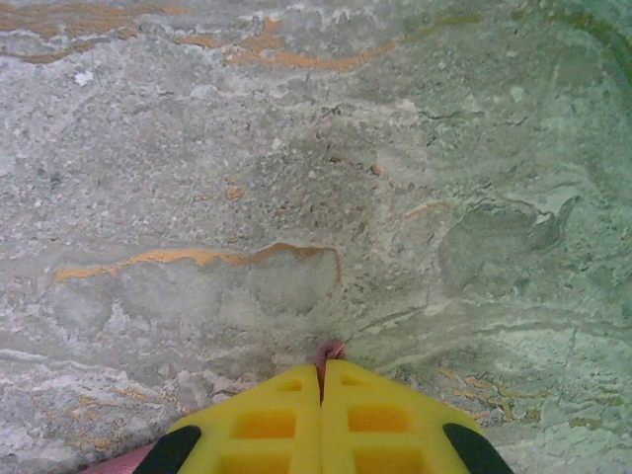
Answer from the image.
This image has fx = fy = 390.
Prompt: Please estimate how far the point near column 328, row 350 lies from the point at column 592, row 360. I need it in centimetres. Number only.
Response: 7

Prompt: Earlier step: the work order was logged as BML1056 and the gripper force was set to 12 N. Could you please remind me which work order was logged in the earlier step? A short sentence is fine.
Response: The work order logged was BML1056.

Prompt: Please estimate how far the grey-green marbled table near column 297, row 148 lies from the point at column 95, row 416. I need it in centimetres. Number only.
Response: 8

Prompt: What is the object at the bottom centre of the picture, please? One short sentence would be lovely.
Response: It is the gripper, with its two fingertips closed together.

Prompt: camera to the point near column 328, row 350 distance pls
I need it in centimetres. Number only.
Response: 9

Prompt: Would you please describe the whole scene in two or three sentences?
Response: The camera looks at a grey, stone-like surface with orange-brown veins and a greenish tint towards the right. Yellow gripper fingers with openings in them meet at the bottom of the view, with a bit of something dull pink or maroon showing at their tip.

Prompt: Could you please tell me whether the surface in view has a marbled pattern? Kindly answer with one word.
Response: Yes

